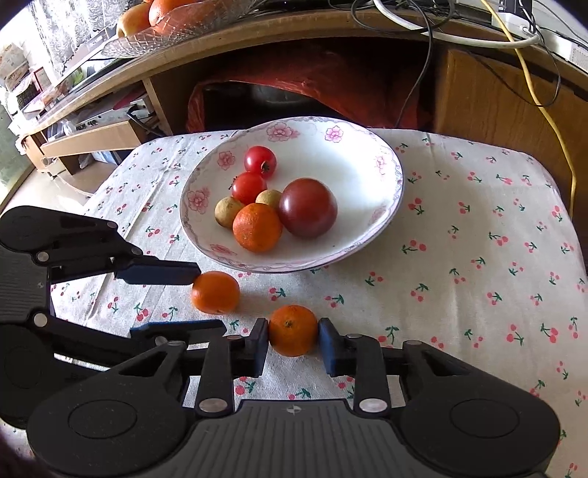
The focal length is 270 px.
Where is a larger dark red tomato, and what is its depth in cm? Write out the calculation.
Location: (307, 211)
Endpoints: (301, 237), (314, 179)
Size in the image = √((314 − 301)² + (237 − 179)²) = 59 px
True size ≈ 4.1 cm
Distance from the camera = focal length × true size / size in the image = 270 × 4.1 / 59 = 18.8 cm
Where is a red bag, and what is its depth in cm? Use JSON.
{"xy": [362, 80], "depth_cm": 32.0}
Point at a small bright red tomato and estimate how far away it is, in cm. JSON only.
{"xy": [260, 160], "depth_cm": 22.8}
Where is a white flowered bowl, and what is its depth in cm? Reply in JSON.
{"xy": [337, 153], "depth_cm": 24.4}
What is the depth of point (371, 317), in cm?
16.6
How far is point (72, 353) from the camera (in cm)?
8.6
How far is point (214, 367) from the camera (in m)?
0.08
